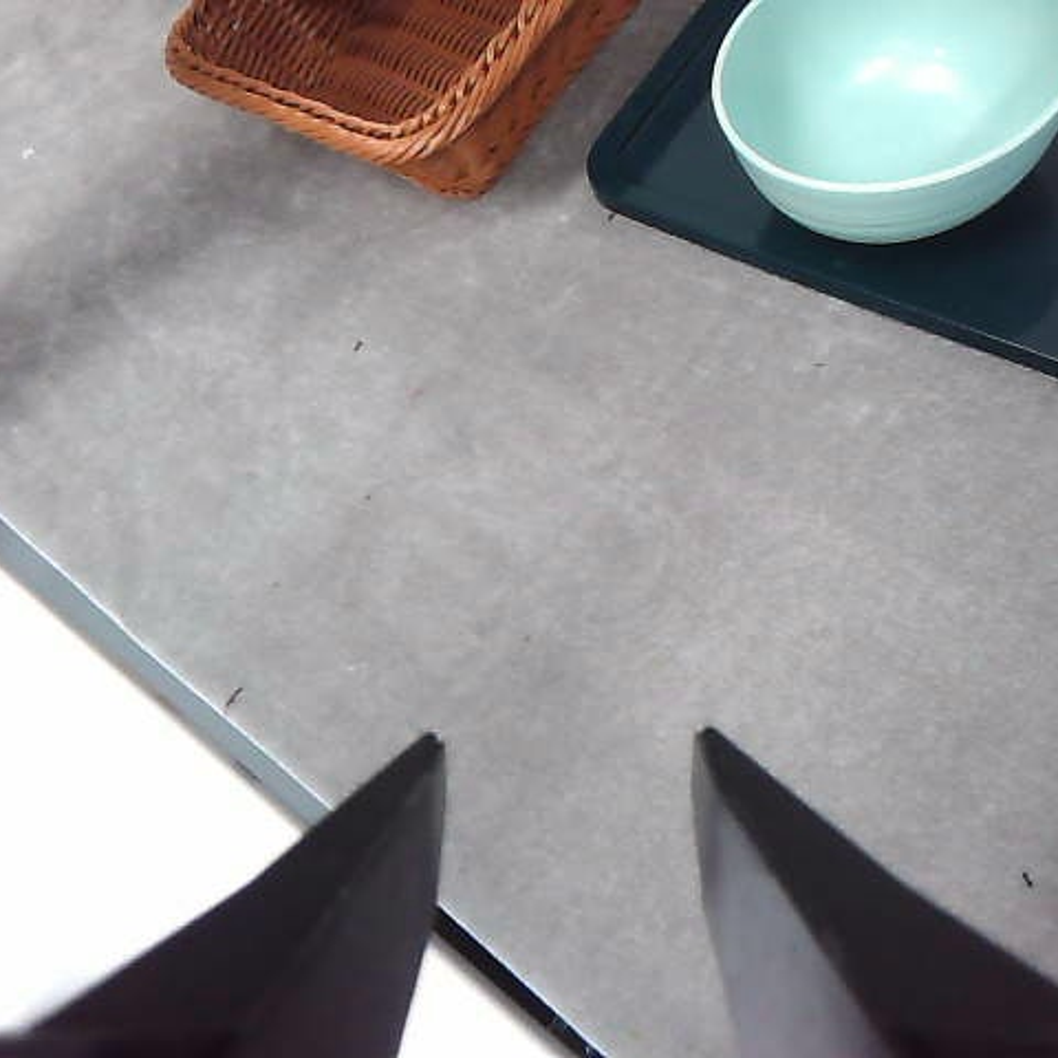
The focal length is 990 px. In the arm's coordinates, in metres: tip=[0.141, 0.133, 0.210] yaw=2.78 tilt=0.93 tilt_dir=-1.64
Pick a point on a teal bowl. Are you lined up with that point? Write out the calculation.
Teal bowl: at (882, 120)
Where the gripper would land if it went straight down: (801, 943)
Gap right in the picture ≈ 0.064 m
Gap up in the picture ≈ 0.292 m
Picture right, in the arm's axes = (cos(yaw), sin(yaw)) = (cos(2.78), sin(2.78)) = (-0.935, 0.354)
Picture up, in the arm's axes = (-sin(yaw), cos(yaw)) = (-0.354, -0.935)
Move = gap right × picture right + gap up × picture up = 0.064 × (-0.935, 0.354) + 0.292 × (-0.354, -0.935) = (-0.163, -0.250) m
New position = tip + move = (0.141, 0.133) + (-0.163, -0.250) = (-0.022, -0.117) m
Distance to move = √((-0.163)² + (-0.250)²) = 0.298 m
Lined up (within 0.02 m)? 0.298 ≥ 0.02, so no
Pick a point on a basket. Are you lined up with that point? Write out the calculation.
Basket: at (411, 87)
Where the gripper would land if it went straight down: (801, 943)
Gap right in the picture ≈ -0.142 m
Gap up in the picture ≈ 0.386 m
Picture right, in the arm's axes = (cos(yaw), sin(yaw)) = (cos(2.78), sin(2.78)) = (-0.935, 0.354)
Picture up, in the arm's axes = (-sin(yaw), cos(yaw)) = (-0.354, -0.935)
Move = gap right × picture right + gap up × picture up = -0.142 × (-0.935, 0.354) + 0.386 × (-0.354, -0.935) = (-0.004, -0.411) m
New position = tip + move = (0.141, 0.133) + (-0.004, -0.411) = (0.137, -0.278) m
Distance to move = √((-0.004)² + (-0.411)²) = 0.411 m
Lined up (within 0.02 m)? 0.411 ≥ 0.02, so no
